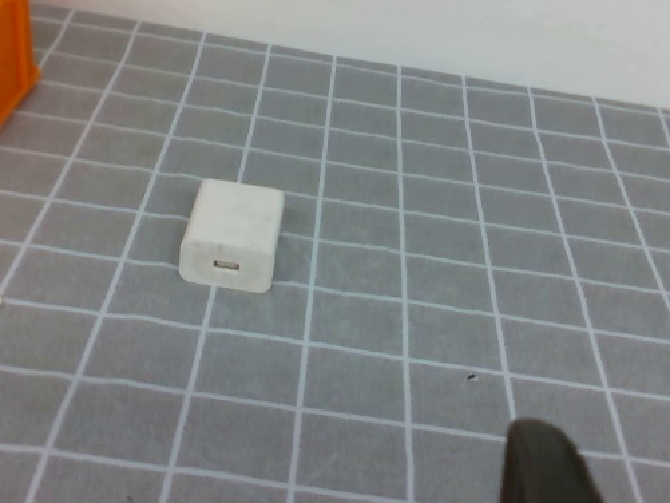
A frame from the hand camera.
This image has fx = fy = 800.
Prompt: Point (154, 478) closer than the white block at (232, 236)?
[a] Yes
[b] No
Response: a

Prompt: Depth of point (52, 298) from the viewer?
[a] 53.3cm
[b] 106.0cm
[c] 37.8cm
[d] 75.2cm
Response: c

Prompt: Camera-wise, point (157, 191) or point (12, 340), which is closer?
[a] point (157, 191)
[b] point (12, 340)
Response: b

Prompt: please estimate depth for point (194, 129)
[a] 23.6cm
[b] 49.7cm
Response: b

